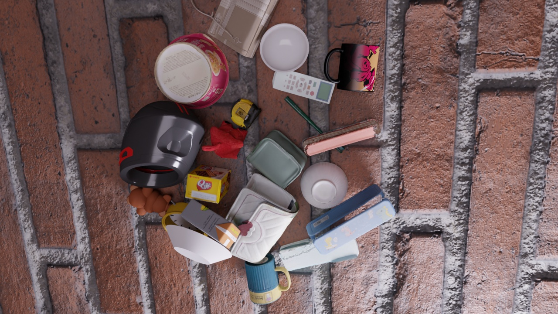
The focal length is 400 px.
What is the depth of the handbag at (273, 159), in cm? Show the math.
Endpoints: (259, 142), (298, 176)
Actual span ≈ 12.6 cm
Span in pixels = √((298 - 259)² + (176 - 142)²) = 52 px
Depth = focal length × actual span / span in pixels = 400 × 12.6 / 52 = 96.9 cm
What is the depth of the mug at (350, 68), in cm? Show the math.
Endpoints: (323, 67), (377, 67)
Actual span ≈ 11.7 cm
Span in pixels = 377 - 323 = 54 px
Depth = focal length × actual span / span in pixels = 400 × 11.7 / 54 = 86.7 cm
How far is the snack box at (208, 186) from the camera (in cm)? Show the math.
Endpoints: (186, 180), (228, 187)
Actual span ≈ 10.5 cm
Span in pixels = √((228 - 186)² + (187 - 180)²) = 43 px
Depth = focal length × actual span / span in pixels = 400 × 10.5 / 43 = 97.7 cm
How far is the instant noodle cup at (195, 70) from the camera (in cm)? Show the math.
Endpoints: (193, 33), (193, 108)
Actual span ≈ 17.7 cm
Span in pixels = 108 - 33 = 75 px
Depth = focal length × actual span / span in pixels = 400 × 17.7 / 75 = 94.4 cm
